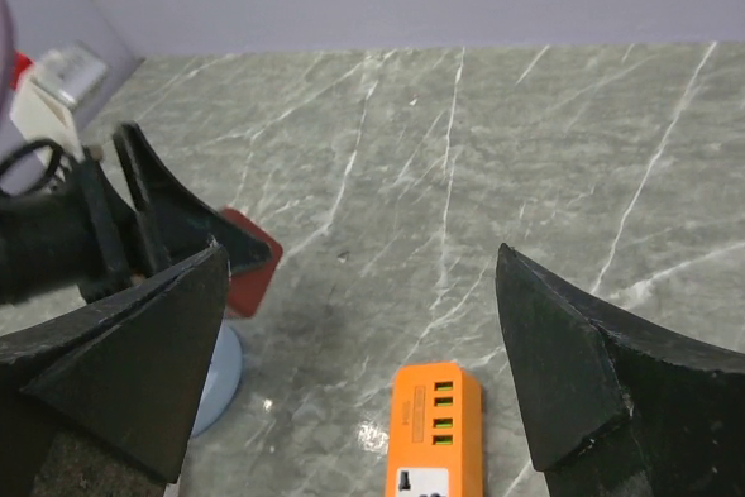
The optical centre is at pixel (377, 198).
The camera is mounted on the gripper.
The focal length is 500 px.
> how far is the round pale blue socket hub from the camera along each axis (x right, y down, z forward)? give three numbers in m.
(-0.117, 0.139, 0.376)
> Give the coordinates of the orange power strip relative to where the fingertips meet when the gripper is closed, in m, camera axes x right, y down, z forward.
(0.041, 0.120, 0.150)
